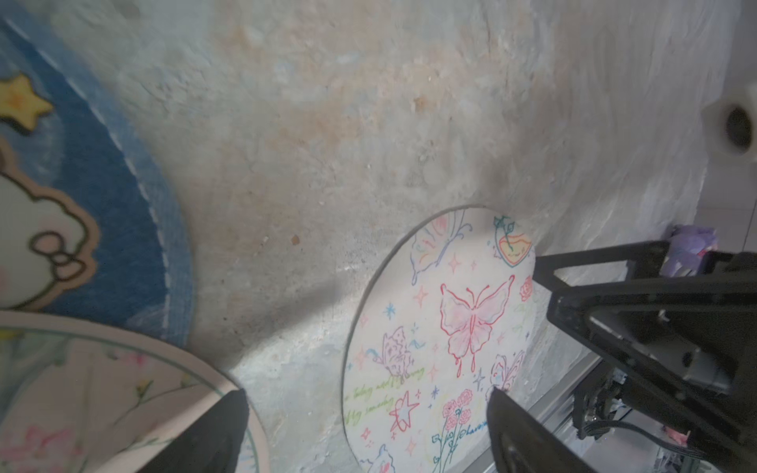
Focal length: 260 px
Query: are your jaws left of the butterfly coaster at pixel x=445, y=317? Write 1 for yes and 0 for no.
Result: 1
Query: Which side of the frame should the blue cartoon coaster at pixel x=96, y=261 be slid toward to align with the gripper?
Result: right
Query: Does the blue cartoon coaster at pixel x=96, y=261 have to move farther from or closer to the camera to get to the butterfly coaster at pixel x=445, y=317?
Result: farther
